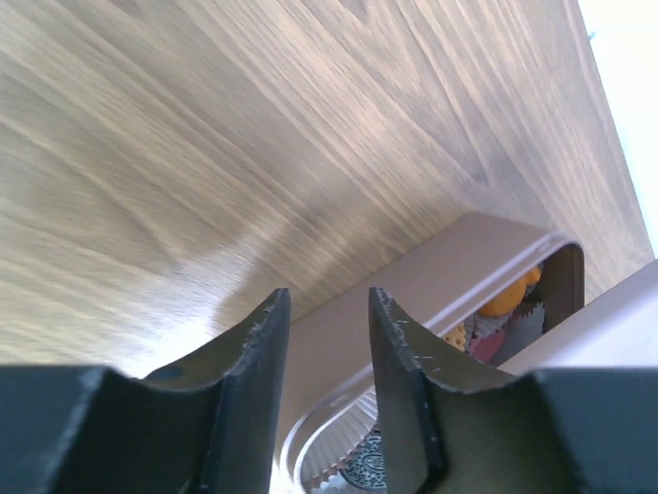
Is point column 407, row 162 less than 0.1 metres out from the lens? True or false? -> False.
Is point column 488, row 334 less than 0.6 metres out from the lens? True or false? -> True.
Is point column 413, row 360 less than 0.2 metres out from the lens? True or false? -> True.
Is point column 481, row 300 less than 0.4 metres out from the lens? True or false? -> True.
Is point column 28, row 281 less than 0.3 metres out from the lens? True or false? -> True.
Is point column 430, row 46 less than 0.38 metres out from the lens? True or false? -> True.
